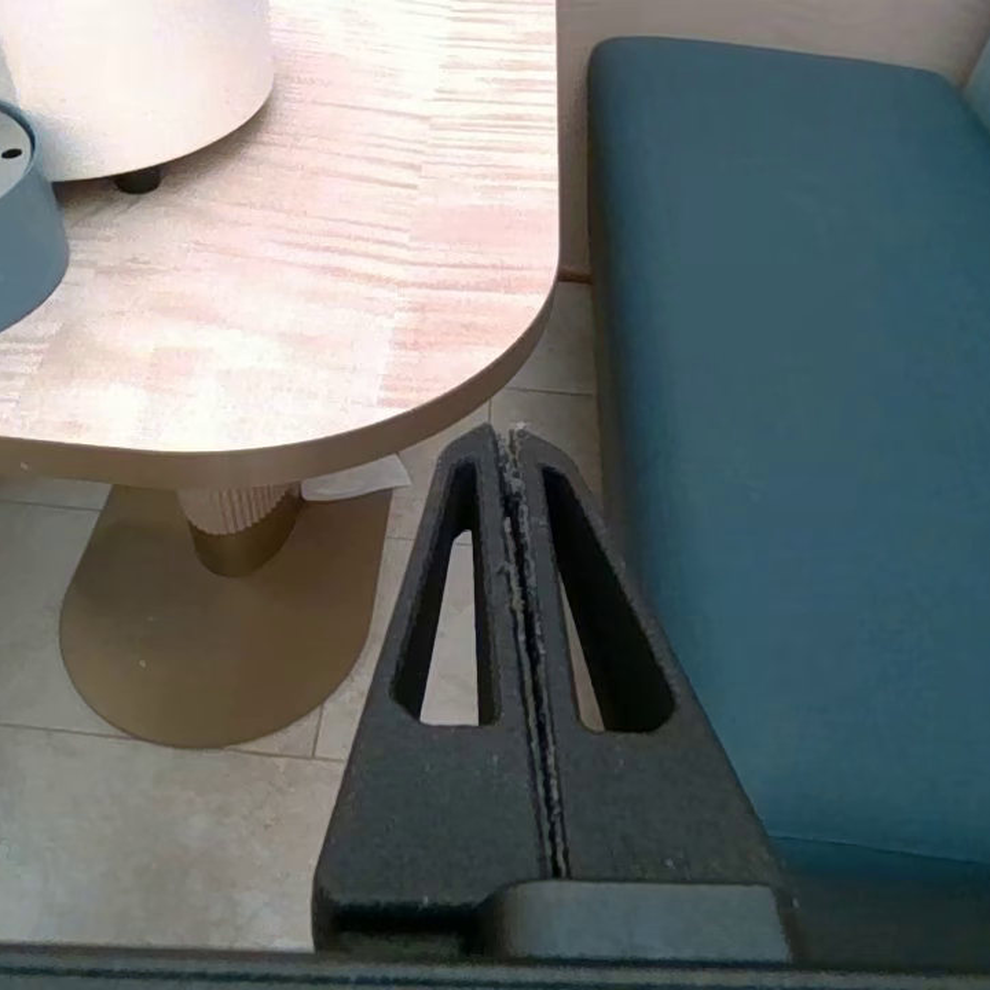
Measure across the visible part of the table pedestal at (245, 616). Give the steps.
Actual size ≈ 38.4 cm
Endpoints: (63, 604), (369, 625)
Size in pixels = √((369 - 63)² + (625 - 604)²) = 307 px
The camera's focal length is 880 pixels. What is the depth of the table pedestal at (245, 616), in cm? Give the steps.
Depth = focal length × actual size / size in pixels = 880 × 38.4 / 307 = 110.1 cm
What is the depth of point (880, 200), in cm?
96.0
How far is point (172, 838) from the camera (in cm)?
92.9
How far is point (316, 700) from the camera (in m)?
1.02
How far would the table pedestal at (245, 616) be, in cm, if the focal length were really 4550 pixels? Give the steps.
Depth = focal length × actual size / size in pixels = 4550 × 38.4 / 307 = 569.1 cm
